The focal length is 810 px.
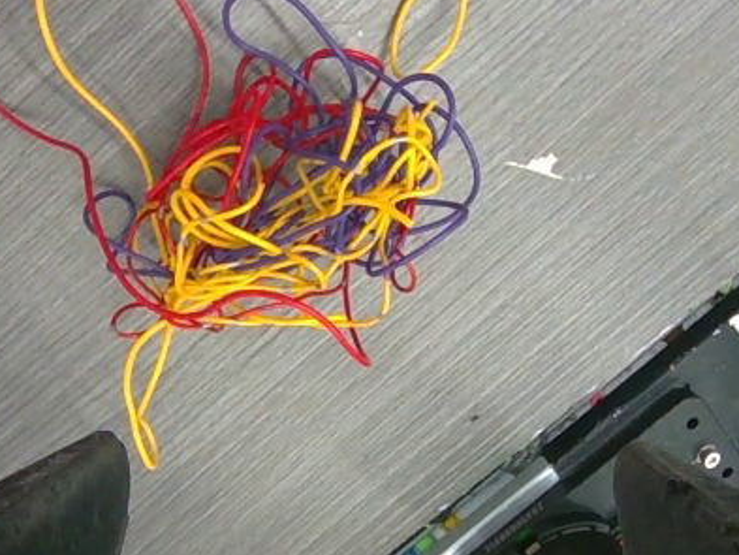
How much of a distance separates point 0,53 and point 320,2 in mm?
96

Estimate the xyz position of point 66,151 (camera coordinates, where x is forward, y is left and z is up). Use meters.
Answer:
(0.259, 0.094, 0.039)

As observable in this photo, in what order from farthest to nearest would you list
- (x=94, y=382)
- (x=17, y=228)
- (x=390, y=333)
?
1. (x=390, y=333)
2. (x=94, y=382)
3. (x=17, y=228)

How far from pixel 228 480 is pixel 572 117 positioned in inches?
7.47

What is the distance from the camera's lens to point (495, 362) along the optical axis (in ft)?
1.08

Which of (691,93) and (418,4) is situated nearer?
(418,4)

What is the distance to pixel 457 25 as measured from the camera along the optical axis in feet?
0.88

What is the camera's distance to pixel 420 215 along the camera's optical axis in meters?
0.29

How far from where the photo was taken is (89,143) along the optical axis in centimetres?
26.0

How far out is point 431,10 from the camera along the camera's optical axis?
0.27m

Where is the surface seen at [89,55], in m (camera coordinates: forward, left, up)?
(0.251, 0.084, 0.066)

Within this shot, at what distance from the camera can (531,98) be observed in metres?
0.29

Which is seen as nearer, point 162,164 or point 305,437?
point 162,164

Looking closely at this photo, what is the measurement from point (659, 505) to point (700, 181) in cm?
23.1

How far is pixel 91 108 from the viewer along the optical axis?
0.841ft

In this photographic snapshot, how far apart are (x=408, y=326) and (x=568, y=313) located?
6.8 cm

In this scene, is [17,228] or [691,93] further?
[691,93]

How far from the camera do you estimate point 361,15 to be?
267 millimetres

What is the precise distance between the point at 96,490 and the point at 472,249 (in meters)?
0.20

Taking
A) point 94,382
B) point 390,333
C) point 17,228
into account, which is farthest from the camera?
point 390,333

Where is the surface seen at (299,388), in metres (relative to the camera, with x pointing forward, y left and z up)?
(0.310, 0.026, -0.043)

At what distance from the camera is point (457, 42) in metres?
0.28

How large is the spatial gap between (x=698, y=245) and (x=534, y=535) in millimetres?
144
